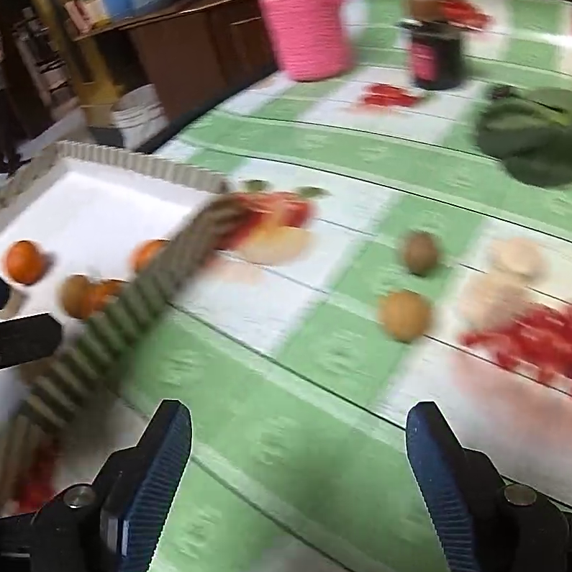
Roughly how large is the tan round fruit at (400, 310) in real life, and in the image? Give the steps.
Actual size ≈ 2.4 cm
Edges: (386, 296), (423, 333)
Size in pixels = √((423 − 386)² + (333 − 296)²) = 52 px
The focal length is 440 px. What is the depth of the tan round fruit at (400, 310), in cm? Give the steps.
Distance from the camera = focal length × actual size / size in pixels = 440 × 2.4 / 52 = 20.3 cm
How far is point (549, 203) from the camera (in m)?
0.24
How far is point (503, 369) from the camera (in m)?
0.18
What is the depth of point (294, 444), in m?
0.18
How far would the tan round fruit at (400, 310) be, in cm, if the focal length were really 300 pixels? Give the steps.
Distance from the camera = focal length × actual size / size in pixels = 300 × 2.4 / 52 = 13.8 cm
